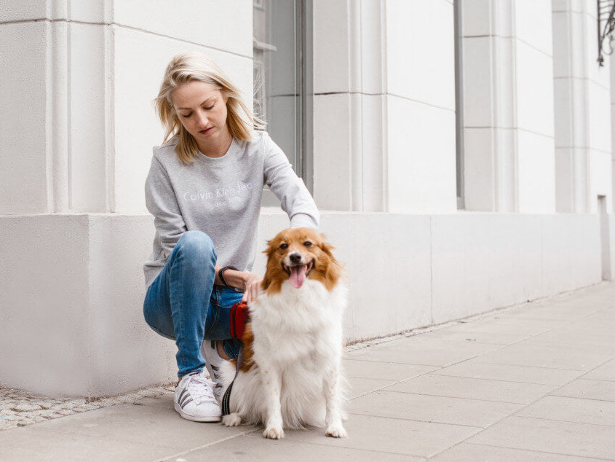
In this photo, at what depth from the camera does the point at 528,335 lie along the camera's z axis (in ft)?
23.5

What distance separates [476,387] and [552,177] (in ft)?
22.3

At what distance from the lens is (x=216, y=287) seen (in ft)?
13.7

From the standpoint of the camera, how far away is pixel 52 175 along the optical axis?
4630mm

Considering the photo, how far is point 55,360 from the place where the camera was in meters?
4.55

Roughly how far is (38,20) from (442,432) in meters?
2.96

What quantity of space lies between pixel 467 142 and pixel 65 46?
606cm

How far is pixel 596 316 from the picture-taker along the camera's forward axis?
337 inches

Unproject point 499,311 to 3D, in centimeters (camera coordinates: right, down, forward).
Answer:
(198, 83, 896)

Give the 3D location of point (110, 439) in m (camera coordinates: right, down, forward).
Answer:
(-0.84, 0.88, 3.69)

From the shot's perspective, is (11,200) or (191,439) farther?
(11,200)

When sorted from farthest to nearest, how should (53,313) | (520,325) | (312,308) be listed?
1. (520,325)
2. (53,313)
3. (312,308)

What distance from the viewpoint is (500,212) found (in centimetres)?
961

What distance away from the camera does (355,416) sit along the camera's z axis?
419cm

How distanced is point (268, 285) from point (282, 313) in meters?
0.13

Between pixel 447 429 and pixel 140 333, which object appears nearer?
pixel 447 429

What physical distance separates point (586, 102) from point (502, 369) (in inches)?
320

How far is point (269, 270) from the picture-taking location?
11.7 feet

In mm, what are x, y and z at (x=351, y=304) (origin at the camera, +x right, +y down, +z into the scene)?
(335, 558, 6548)

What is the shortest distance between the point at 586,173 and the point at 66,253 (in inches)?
384

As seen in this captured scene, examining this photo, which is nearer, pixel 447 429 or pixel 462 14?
pixel 447 429

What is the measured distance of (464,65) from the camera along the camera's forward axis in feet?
32.4

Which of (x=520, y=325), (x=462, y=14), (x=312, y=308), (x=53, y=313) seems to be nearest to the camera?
(x=312, y=308)
